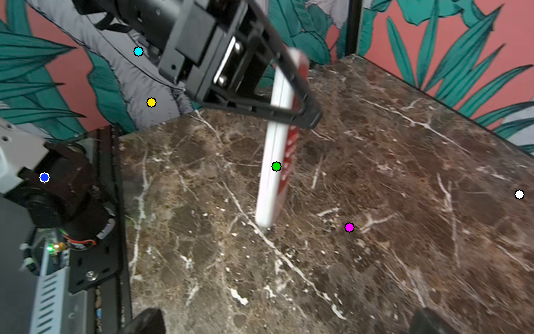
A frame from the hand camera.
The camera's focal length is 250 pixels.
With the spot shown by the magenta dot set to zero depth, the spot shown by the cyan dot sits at 22 centimetres.
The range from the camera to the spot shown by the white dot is 38 centimetres.
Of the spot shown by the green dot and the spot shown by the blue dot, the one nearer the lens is the spot shown by the green dot.
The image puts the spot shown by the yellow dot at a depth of 68 centimetres.
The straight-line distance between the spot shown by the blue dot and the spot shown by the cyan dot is 38 centimetres.
